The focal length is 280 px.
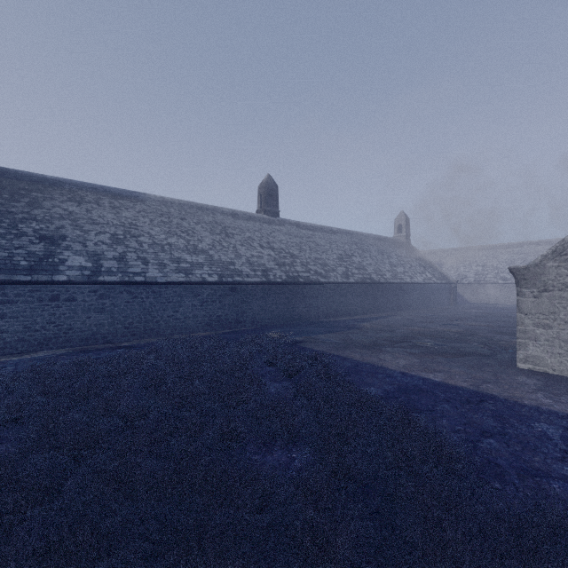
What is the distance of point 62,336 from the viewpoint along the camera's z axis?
12141 millimetres

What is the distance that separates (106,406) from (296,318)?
15.3 metres

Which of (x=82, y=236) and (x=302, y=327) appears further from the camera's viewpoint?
(x=302, y=327)

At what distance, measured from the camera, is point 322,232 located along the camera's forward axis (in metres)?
30.0

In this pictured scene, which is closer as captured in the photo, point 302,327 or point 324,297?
point 302,327

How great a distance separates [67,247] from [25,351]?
487 centimetres

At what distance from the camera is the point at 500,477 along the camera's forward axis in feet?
13.1

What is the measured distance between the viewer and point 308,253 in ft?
80.2

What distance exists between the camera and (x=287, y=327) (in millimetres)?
18031

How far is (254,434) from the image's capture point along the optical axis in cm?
466

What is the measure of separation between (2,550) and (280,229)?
24.6 m

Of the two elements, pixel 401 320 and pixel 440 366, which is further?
pixel 401 320

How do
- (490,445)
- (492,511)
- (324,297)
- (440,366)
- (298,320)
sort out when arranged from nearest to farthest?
(492,511) < (490,445) < (440,366) < (298,320) < (324,297)

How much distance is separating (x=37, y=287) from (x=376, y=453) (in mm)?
13910

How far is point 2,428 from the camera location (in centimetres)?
516

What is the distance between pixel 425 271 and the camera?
3441cm

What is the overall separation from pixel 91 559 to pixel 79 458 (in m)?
1.71

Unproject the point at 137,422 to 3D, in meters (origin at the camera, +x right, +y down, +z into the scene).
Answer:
(-2.60, 2.44, 5.02)

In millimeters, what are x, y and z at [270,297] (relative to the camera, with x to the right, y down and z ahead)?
(-909, 909, 18766)

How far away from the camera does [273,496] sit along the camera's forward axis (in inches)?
130

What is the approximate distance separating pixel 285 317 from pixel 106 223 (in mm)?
12106

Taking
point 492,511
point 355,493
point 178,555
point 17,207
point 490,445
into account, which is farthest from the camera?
point 17,207

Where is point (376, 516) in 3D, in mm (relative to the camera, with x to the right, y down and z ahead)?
(1035, 2590, 3170)
